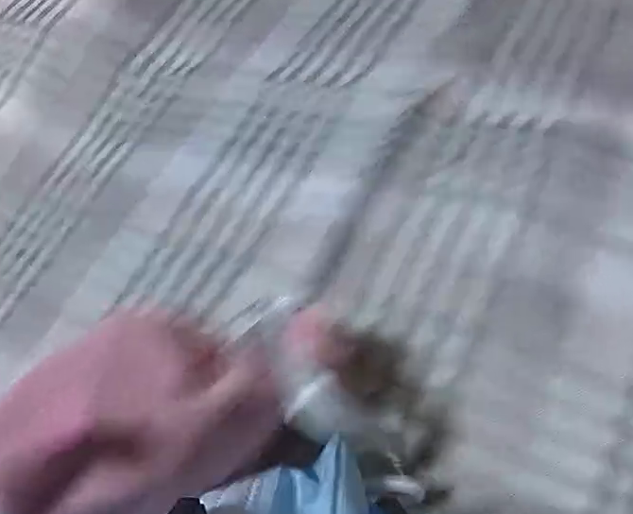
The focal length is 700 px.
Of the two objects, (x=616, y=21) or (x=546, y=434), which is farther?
(x=616, y=21)

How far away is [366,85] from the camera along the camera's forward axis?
300 mm

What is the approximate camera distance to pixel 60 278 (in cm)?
28.5

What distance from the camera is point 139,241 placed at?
11.12 inches

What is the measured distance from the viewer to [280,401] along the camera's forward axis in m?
0.166

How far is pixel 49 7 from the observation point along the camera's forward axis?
369mm

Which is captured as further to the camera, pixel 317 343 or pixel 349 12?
pixel 349 12

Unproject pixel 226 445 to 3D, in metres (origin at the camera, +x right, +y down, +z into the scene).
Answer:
(-0.022, 0.045, 0.164)

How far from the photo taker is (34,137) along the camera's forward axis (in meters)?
0.345

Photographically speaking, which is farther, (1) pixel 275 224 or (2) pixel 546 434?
(1) pixel 275 224

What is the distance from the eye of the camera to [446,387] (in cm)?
20.6

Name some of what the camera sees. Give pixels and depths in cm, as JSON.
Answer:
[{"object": "pink pouch", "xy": [104, 419], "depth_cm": 16.1}, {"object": "checked bedspread", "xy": [556, 145], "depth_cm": 25.0}]

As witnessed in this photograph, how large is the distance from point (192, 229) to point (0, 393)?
3.99 inches

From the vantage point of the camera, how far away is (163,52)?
364 mm

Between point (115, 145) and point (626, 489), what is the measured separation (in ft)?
0.879

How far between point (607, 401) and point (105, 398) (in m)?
0.139

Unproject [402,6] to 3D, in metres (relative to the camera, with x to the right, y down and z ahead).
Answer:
(0.043, -0.125, 0.334)
